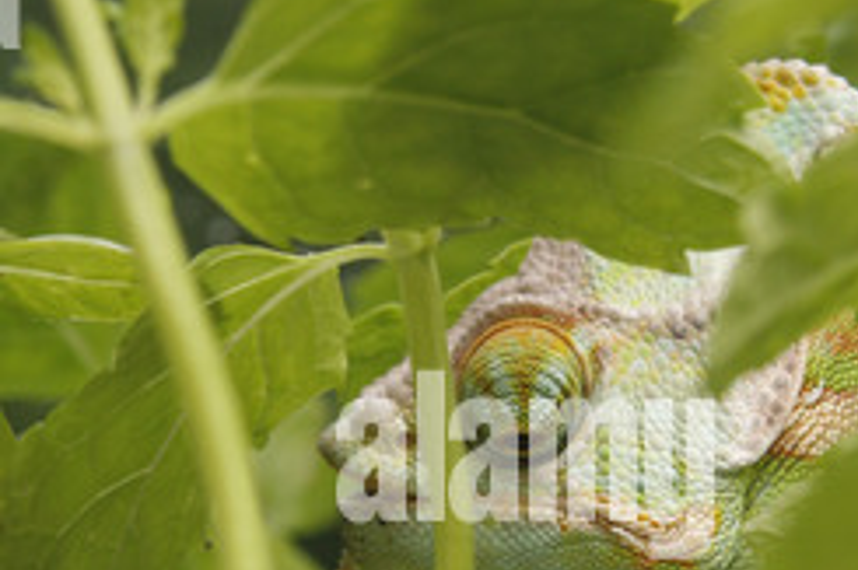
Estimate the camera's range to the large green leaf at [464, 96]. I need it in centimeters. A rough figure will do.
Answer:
23 centimeters
